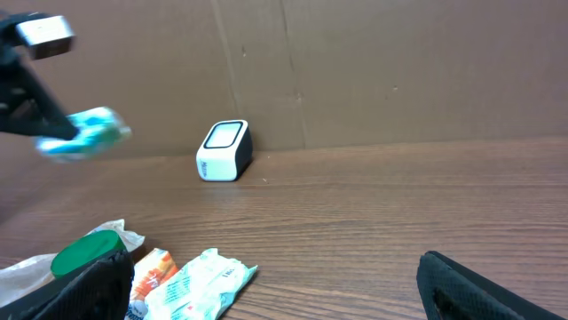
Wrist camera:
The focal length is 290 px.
<question>Ignoring left-right and up-down, how far ahead of the fingers along the gripper's pointing direction is the packet at (86,133)?</question>
<answer>About 21.7cm along the axis.</answer>
<question>Measure the sideways offset of the packet at (86,133) from the jaws.</question>
<answer>Roughly 21.1cm to the left.</answer>
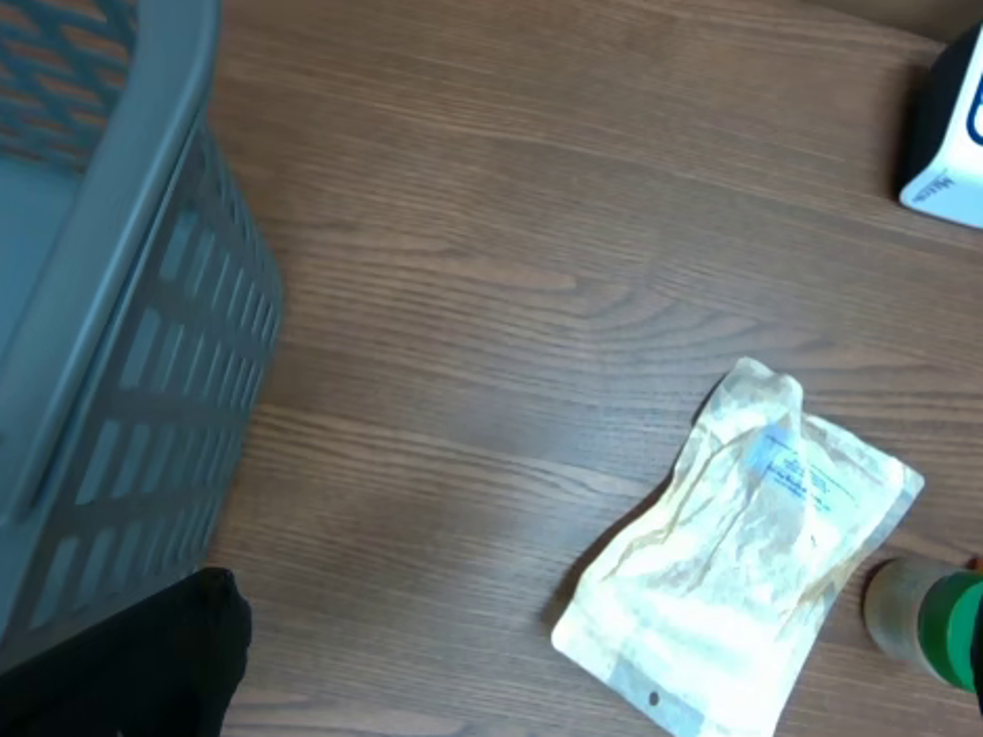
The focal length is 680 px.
<question>Ignoring left-right and up-down, how far ahead of the fingers along the gripper's pointing direction is the beige pouch at (747,545)?</question>
<answer>About 25.8cm along the axis.</answer>
<question>Measure the sideways offset of the beige pouch at (747,545) from the jaws.</question>
<answer>Roughly 10.4cm to the right.</answer>
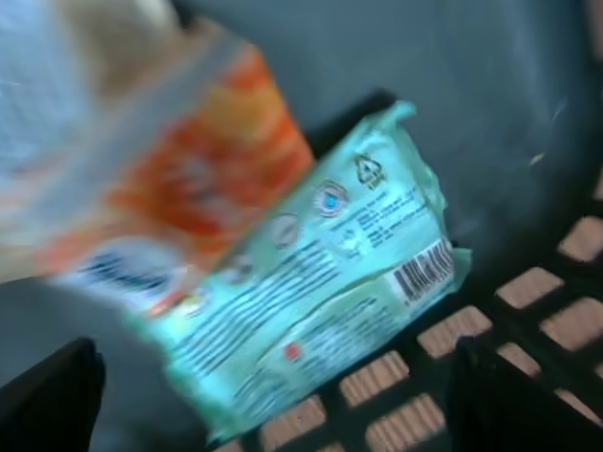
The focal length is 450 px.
<question>Ignoring left-right and up-down, how far ahead of the fingers along the gripper's pointing direction is the black barcode at (423,273)?</question>
<answer>About 6.1cm along the axis.</answer>
<question>Measure the sideways offset of the black barcode at (423,273) from the jaws.</question>
<answer>Roughly 6.0cm to the right.</answer>
